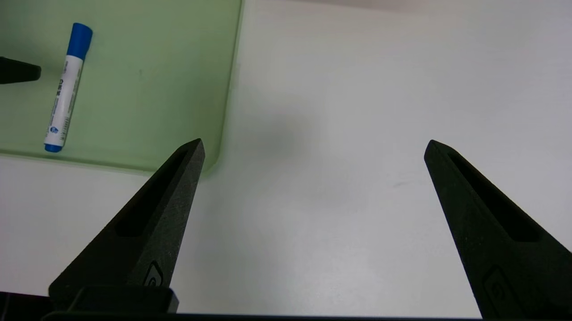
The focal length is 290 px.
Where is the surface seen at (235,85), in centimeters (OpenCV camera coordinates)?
(-6.1, -8.9, 33.4)

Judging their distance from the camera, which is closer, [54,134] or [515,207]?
[515,207]

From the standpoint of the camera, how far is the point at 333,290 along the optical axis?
31.3 cm

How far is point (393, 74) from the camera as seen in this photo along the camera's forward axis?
0.339 m

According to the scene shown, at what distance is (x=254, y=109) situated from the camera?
331 millimetres

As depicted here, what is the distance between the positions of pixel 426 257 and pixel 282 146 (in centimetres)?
20.1

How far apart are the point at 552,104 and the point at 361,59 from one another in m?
0.233

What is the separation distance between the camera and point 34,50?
33.0 centimetres

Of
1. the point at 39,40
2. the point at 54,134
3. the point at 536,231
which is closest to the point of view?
the point at 536,231

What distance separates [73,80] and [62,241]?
17.7 centimetres

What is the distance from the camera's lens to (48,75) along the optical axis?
328mm

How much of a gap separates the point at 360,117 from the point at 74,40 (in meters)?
0.330

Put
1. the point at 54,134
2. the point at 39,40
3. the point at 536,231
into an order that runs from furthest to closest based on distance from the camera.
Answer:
the point at 39,40 → the point at 54,134 → the point at 536,231

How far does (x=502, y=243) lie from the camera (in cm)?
7.2

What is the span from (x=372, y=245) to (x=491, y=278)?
9.95 inches

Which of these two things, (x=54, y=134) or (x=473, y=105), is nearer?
(x=54, y=134)

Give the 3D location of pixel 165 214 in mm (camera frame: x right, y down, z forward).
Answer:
(-35, 15, 81)

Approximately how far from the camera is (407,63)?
341mm

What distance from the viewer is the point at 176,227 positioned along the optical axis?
9.1 cm

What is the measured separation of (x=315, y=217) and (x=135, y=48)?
283 millimetres

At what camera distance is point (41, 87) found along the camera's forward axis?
32.6cm

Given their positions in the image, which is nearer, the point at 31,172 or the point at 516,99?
the point at 31,172

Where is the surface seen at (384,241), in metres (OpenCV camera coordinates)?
(0.107, 0.087, 0.320)
